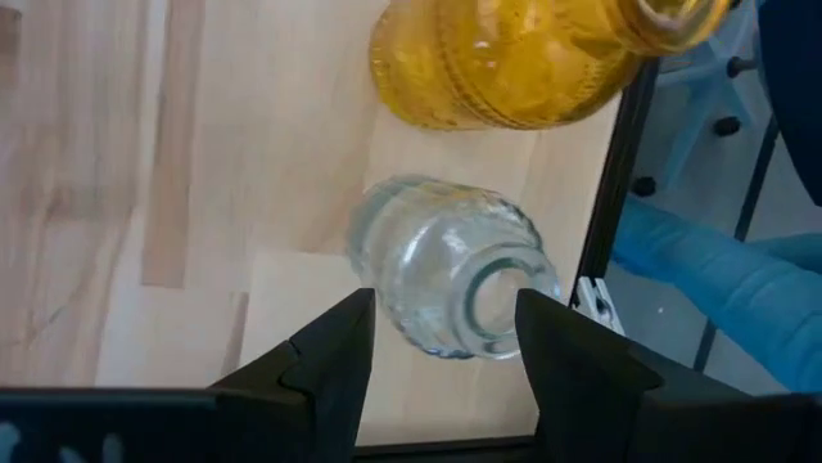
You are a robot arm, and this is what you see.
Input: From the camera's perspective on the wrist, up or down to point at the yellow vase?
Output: up
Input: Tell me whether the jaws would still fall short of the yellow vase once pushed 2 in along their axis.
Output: nope
